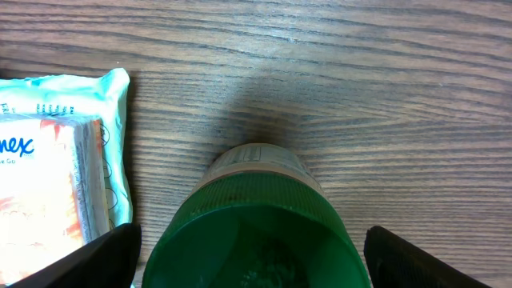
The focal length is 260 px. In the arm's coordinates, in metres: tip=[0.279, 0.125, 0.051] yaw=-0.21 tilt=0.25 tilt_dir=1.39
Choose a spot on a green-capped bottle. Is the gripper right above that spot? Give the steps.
Green-capped bottle: at (256, 232)
Spot straight below the gripper: (253, 238)
Offset right in the image ≈ 0.001 m
Offset up in the image ≈ 0.014 m
Image right, in the arm's axes = (cos(yaw), sin(yaw)) = (cos(-0.21), sin(-0.21)) = (0.978, -0.208)
Image up, in the arm's axes = (-sin(yaw), cos(yaw)) = (0.208, 0.978)
Move = offset right × image right + offset up × image up = 0.001 × (0.978, -0.208) + 0.014 × (0.208, 0.978) = (0.004, 0.013) m
New position = tip + move = (0.279, 0.125) + (0.004, 0.013) = (0.283, 0.138) m
Distance to move = √(0.004² + 0.013²) = 0.014 m
Lined up (within 0.02 m)? 0.014 < 0.02, so yes
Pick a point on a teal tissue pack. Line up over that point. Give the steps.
Teal tissue pack: at (56, 160)
Spot straight below the gripper: (253, 238)
Offset right in the image ≈ -0.079 m
Offset up in the image ≈ 0.026 m
Image right, in the arm's axes = (cos(yaw), sin(yaw)) = (cos(-0.21), sin(-0.21)) = (0.978, -0.208)
Image up, in the arm's axes = (-sin(yaw), cos(yaw)) = (0.208, 0.978)
Move = offset right × image right + offset up × image up = -0.079 × (0.978, -0.208) + 0.026 × (0.208, 0.978) = (-0.072, 0.042) m
New position = tip + move = (0.279, 0.125) + (-0.072, 0.042) = (0.207, 0.167) m
Distance to move = √((-0.072)² + 0.042²) = 0.083 m
Lined up already (within 0.02 m)? 0.083 ≥ 0.02, so no
